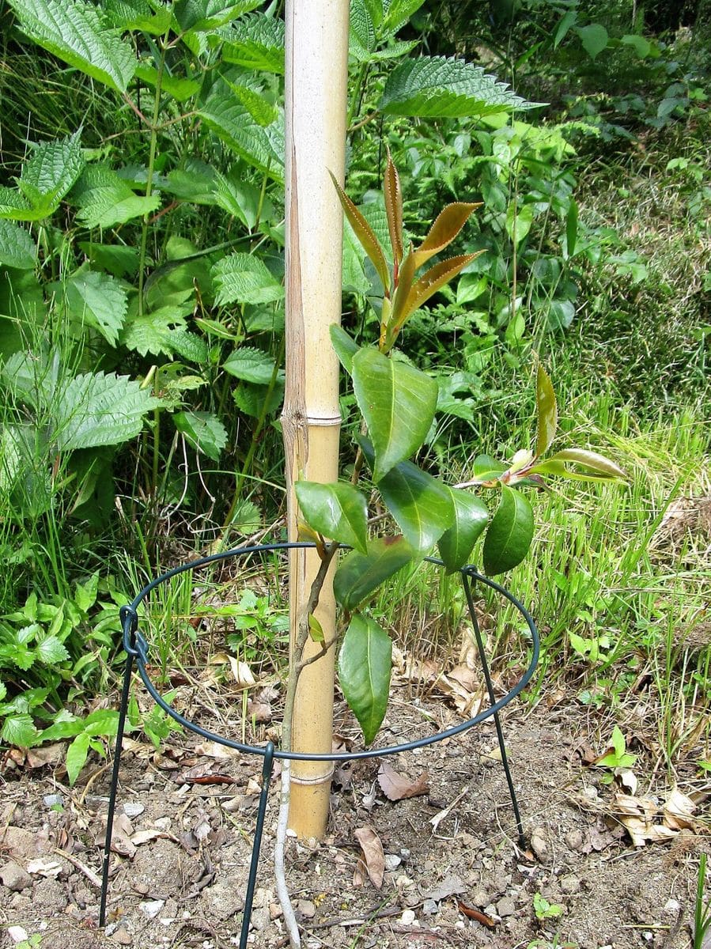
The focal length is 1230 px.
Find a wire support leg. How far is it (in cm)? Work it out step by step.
Position in the image: (496, 713)
Endpoints: (463, 573), (524, 848)
Size in the image = √((524 − 463)² + (848 − 573)²) = 282 px
Real size ≈ 21.6 cm
Depth = focal length × real size / size in the image = 1230 × 21.6 / 282 = 94.2 cm
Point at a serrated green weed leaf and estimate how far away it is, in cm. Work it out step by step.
Position in the image: (445, 90)
Endpoints: (387, 85), (536, 103)
Size in the image = √((536 − 387)² + (103 − 85)²) = 150 px
Real size ≈ 12.0 cm
Depth = focal length × real size / size in the image = 1230 × 12.0 / 150 = 98.4 cm
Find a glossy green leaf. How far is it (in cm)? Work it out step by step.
Position in the image: (365, 673)
Endpoints: (363, 616), (369, 743)
Size in the image = √((369 − 363)² + (743 − 616)²) = 127 px
Real size ≈ 8.1 cm
Depth = focal length × real size / size in the image = 1230 × 8.1 / 127 = 78.4 cm
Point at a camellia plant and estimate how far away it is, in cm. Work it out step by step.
Position in the image: (409, 483)
Endpoints: (371, 739), (390, 160)
Size in the image = √((390 − 371)² + (739 − 160)²) = 579 px
Real size ≈ 36.0 cm
Depth = focal length × real size / size in the image = 1230 × 36.0 / 579 = 76.5 cm
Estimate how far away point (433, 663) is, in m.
1.226
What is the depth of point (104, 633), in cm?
112.8
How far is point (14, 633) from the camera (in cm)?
109.6
